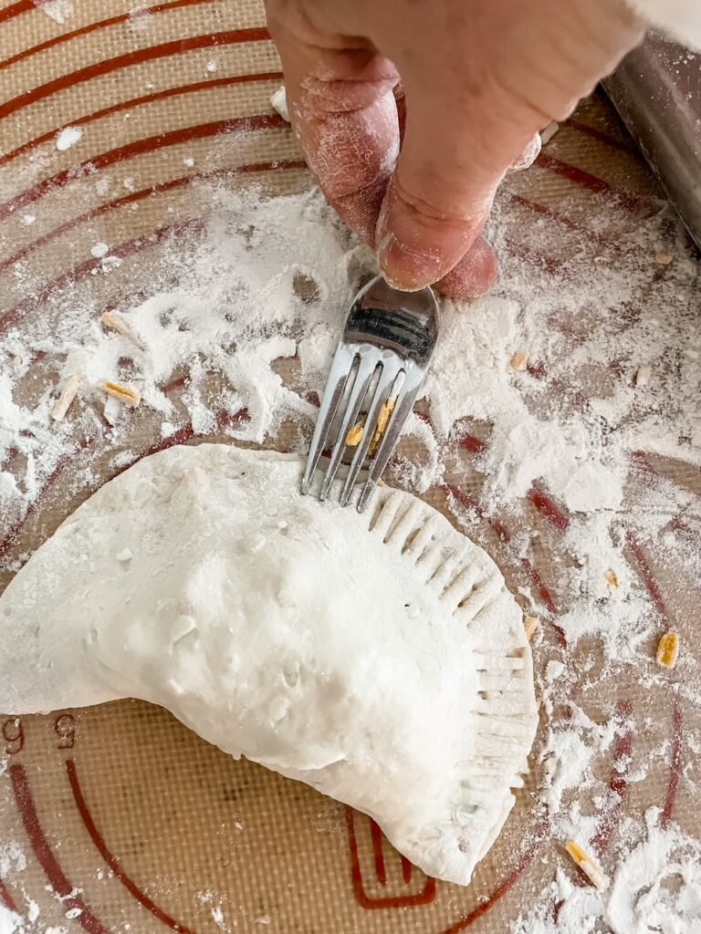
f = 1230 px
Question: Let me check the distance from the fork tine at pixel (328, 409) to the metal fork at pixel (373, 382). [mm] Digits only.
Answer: 15

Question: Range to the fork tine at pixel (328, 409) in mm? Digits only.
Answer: 341

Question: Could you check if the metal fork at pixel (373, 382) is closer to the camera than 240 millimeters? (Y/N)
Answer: N

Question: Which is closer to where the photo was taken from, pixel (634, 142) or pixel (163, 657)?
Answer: pixel (163, 657)

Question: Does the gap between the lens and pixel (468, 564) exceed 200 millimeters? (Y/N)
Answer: Y

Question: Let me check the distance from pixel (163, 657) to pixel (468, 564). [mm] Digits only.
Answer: 91

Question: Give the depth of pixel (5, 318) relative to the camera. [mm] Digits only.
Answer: 354

